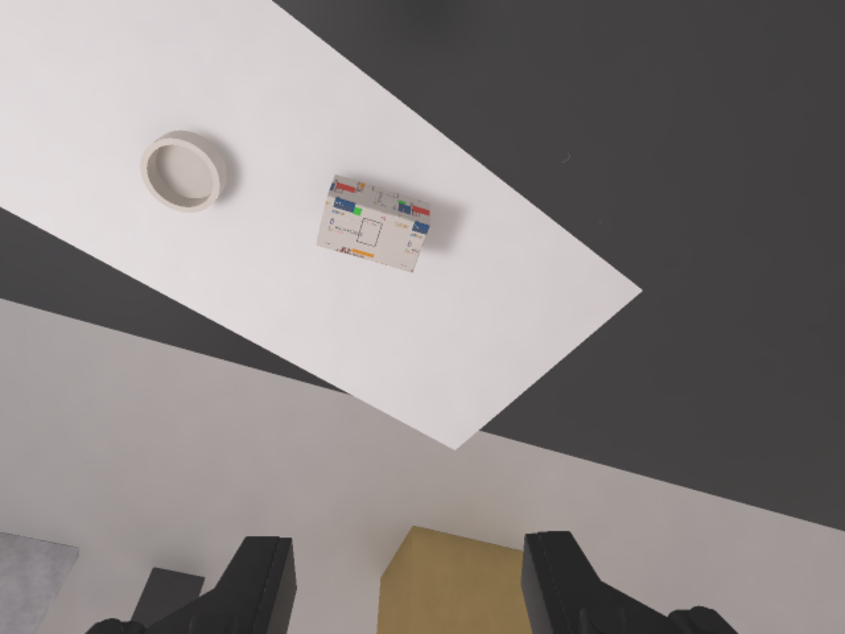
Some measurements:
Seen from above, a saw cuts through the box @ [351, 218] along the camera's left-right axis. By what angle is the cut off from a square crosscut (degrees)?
73°

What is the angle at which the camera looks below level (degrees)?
55°

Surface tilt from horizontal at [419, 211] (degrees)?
90°

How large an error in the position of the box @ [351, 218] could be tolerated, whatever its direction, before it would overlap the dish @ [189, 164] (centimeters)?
7.3 centimetres

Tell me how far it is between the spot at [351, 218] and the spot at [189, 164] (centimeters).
12.4 centimetres

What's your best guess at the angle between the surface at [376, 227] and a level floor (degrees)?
0°

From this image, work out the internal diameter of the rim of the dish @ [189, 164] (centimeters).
4.4 centimetres

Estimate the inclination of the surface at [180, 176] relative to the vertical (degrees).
90°

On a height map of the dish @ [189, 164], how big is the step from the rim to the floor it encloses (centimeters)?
1.5 centimetres

